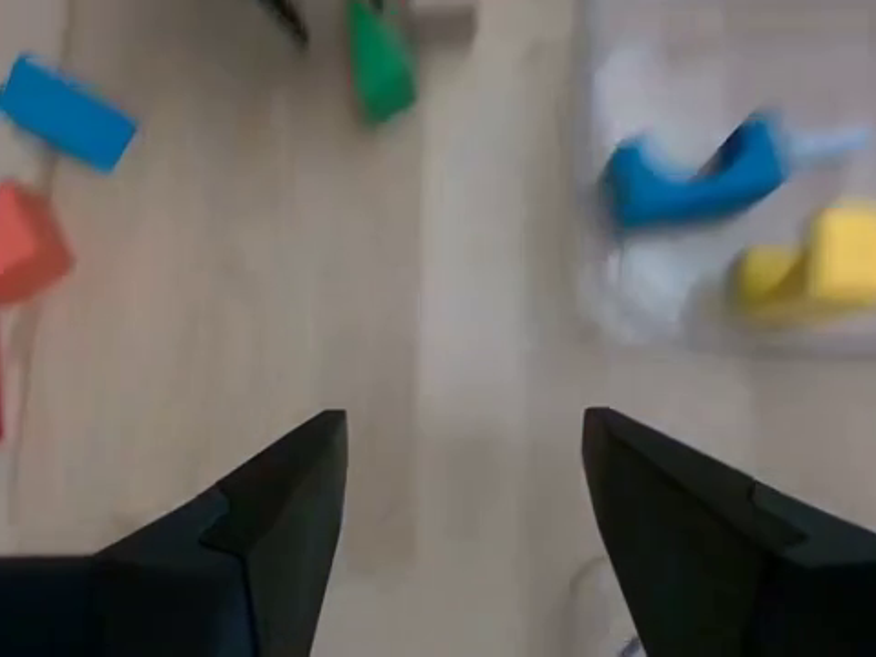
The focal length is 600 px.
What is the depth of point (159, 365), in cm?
27.5
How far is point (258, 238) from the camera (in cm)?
28.1
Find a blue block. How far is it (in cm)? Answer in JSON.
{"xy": [46, 101], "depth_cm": 28.1}
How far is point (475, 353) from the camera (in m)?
0.263
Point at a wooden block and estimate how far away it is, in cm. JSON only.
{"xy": [22, 258], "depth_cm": 25.9}
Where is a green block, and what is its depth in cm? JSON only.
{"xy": [382, 62], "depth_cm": 25.9}
